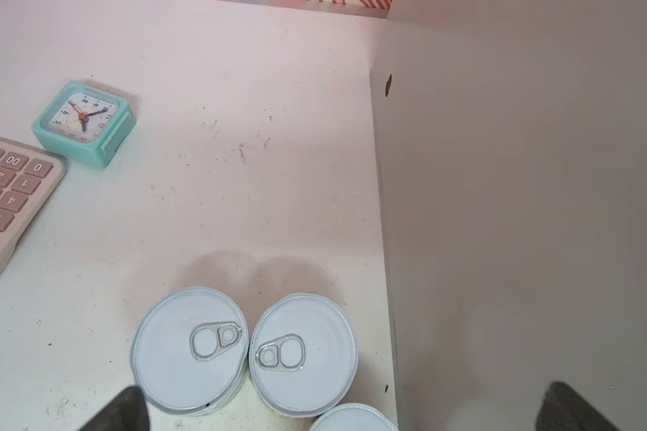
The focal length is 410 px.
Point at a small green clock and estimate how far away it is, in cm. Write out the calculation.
Location: (82, 127)
Edge pixels: (70, 158), (97, 89)
Apparent size = √((97 − 70)² + (158 − 89)²) = 74 px
True size ≈ 6.7 cm
Distance from the camera = focal length × true size / apparent size = 410 × 6.7 / 74 = 37.1 cm
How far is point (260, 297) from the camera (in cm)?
35.6
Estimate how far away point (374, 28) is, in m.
0.54
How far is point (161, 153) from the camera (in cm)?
40.3
